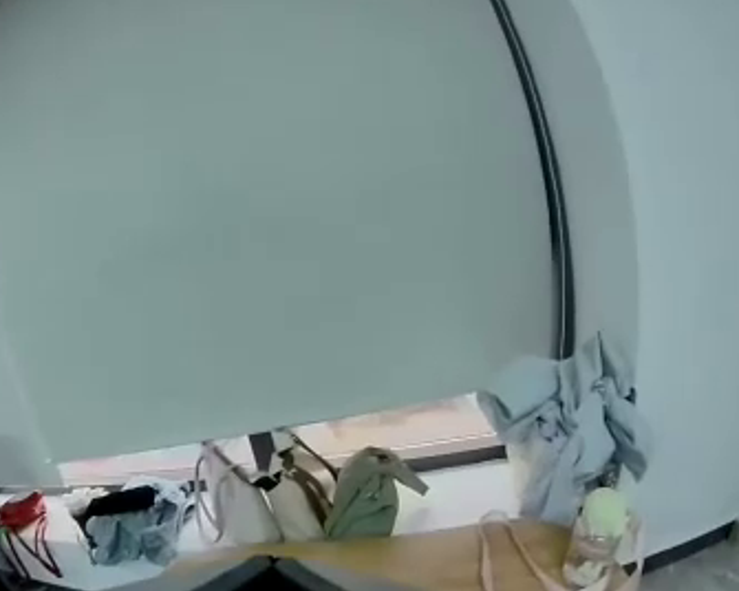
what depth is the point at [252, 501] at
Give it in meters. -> Approximately 0.609 m.
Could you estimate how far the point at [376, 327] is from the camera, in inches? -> Estimated at 34.5 in.
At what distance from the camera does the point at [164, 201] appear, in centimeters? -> That's 79.1 cm.
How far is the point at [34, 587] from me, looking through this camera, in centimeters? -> The depth is 54.7 cm.
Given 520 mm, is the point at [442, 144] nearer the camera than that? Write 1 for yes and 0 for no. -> 0
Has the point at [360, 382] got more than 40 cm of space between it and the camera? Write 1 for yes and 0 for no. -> 1
